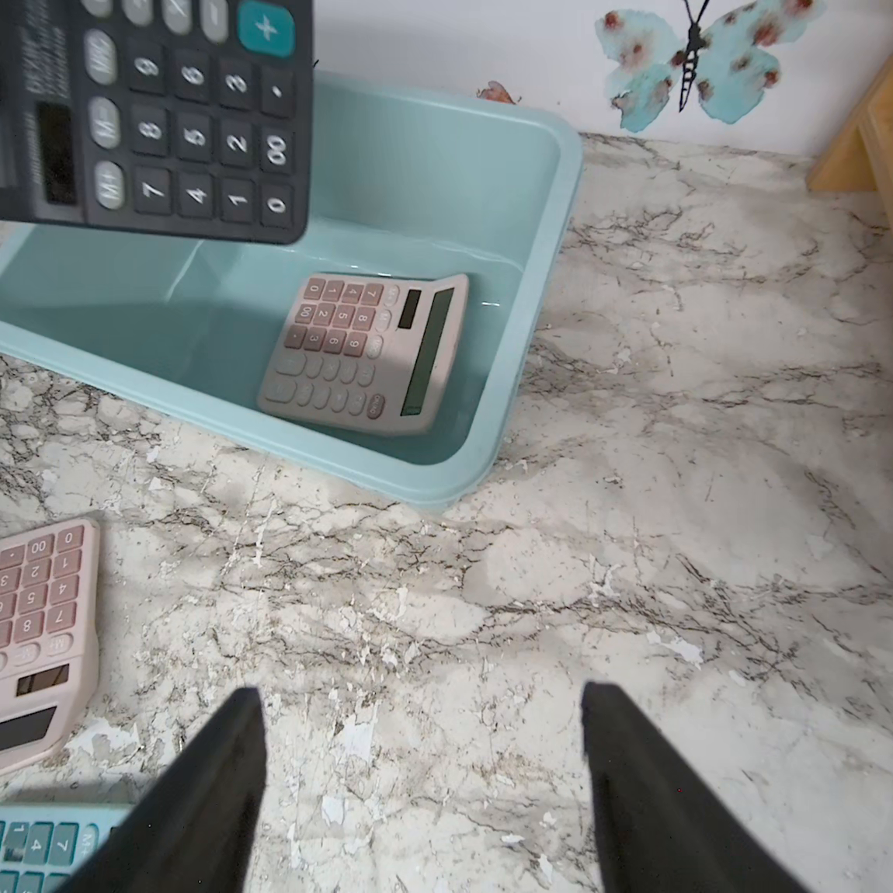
How do I reposition the tool tip sideways and up or down so it's aimed at the teal calculator at (31, 842)? Left 21 cm, down 23 cm.
How far is the black calculator at (145, 127) from the end effector fingertips? 21 cm.
Is the gripper going to be short of the teal calculator at (31, 842) even after moving 20 cm in the direction it points? (yes/no) No.
